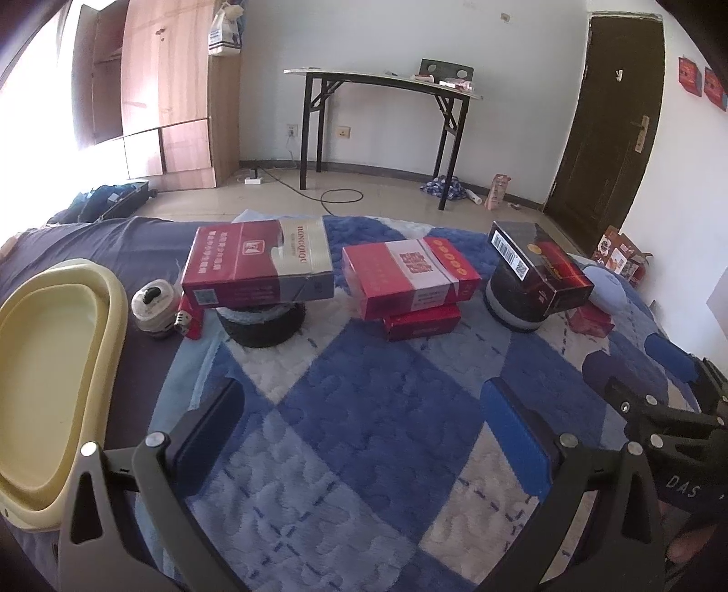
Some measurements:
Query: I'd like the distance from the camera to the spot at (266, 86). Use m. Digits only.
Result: 1.41
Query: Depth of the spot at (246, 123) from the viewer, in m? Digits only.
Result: 1.59
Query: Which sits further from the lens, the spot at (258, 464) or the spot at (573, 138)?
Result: spot at (573, 138)
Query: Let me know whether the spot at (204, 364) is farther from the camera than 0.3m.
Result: no
